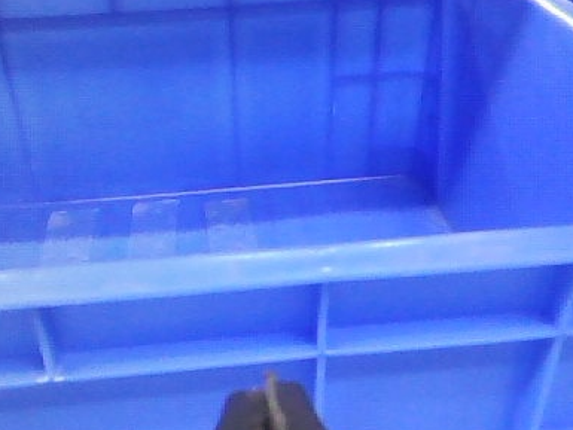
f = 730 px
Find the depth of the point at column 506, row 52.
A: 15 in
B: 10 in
A: 15 in
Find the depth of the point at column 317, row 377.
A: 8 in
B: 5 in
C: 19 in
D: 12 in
A: 8 in
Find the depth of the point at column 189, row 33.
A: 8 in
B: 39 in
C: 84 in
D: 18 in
D: 18 in
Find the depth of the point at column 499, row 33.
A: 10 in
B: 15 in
B: 15 in
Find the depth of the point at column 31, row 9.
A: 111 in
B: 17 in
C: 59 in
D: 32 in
B: 17 in
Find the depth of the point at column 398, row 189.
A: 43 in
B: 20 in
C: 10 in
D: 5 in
B: 20 in
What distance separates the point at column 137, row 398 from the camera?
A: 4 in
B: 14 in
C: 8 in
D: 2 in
C: 8 in
